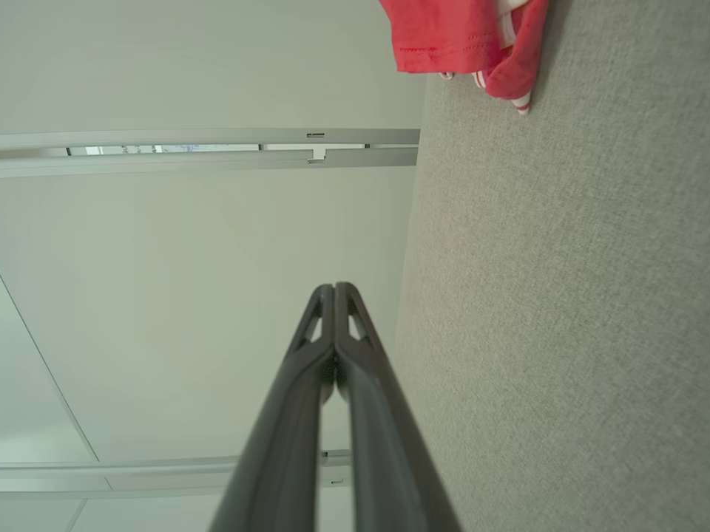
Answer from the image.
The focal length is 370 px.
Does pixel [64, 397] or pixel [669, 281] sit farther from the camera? pixel [64, 397]
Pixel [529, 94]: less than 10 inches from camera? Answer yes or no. yes
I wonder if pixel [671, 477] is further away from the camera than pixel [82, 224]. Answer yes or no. no
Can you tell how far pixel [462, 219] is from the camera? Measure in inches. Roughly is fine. 12 inches
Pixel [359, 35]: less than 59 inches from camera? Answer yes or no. yes
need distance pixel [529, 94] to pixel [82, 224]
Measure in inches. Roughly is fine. 33 inches
